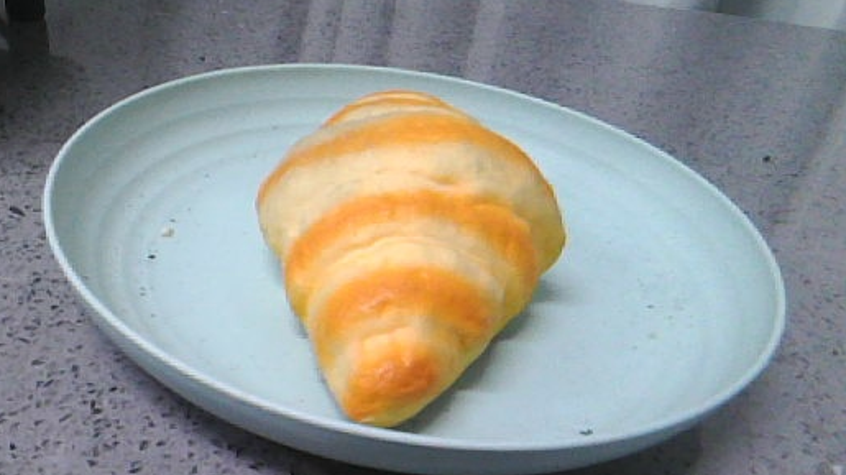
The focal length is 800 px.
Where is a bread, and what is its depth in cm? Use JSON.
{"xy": [413, 240], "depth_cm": 19.0}
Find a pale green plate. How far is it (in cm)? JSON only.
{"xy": [176, 275], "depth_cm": 23.1}
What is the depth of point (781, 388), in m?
0.224
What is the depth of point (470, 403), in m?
0.203
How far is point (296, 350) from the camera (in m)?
0.211
